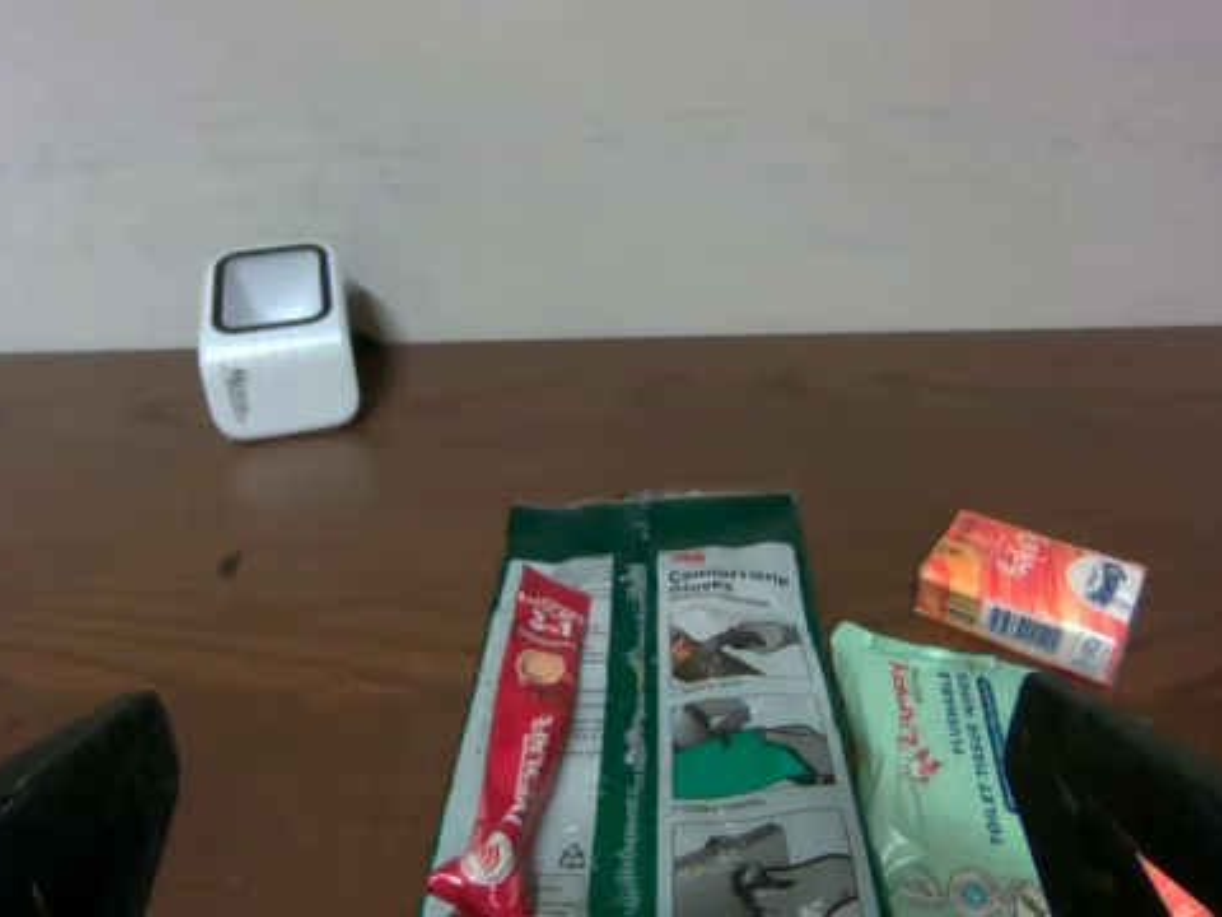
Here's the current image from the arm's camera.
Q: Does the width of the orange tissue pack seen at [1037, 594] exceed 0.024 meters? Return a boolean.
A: True
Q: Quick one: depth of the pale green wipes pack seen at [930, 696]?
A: 0.272 meters.
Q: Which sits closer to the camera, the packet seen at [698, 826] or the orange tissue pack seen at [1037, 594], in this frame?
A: The packet.
